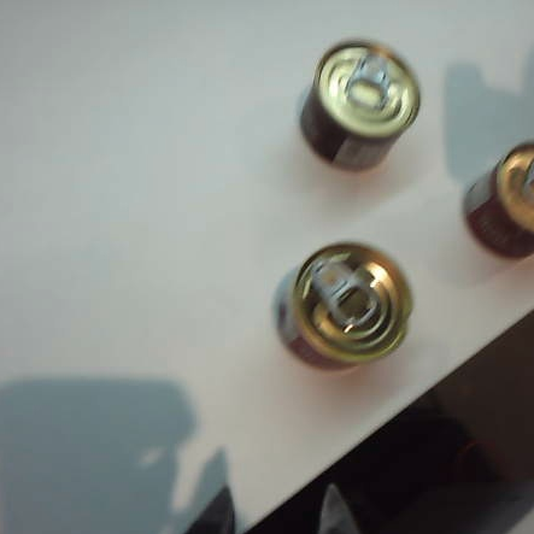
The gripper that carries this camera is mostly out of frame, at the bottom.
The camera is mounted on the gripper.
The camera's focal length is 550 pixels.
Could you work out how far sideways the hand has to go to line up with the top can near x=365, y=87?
Right 2.3 cm.
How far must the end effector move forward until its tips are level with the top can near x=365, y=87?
21.6 cm.
